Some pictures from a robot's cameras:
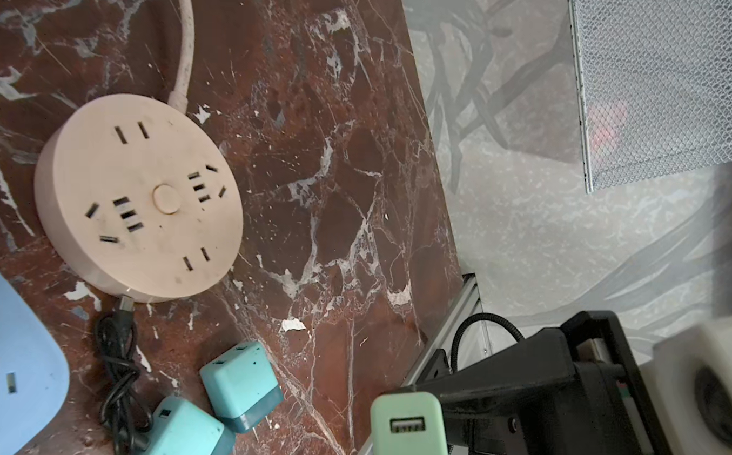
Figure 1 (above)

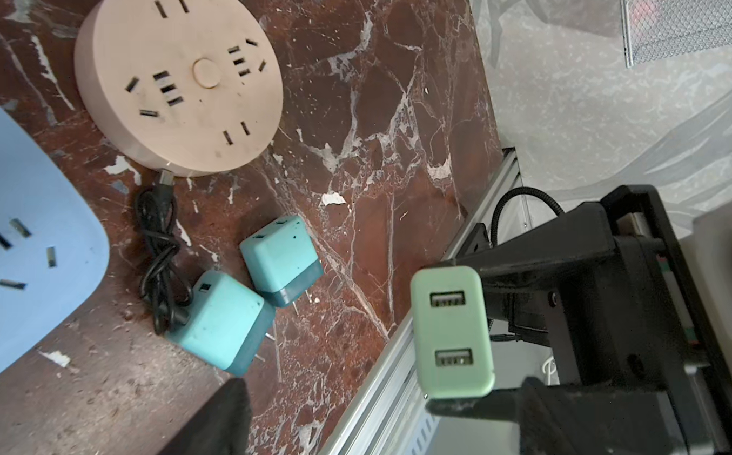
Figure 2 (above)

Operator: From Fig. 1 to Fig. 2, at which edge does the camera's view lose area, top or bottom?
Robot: top
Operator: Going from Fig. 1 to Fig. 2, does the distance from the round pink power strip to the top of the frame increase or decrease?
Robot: decrease
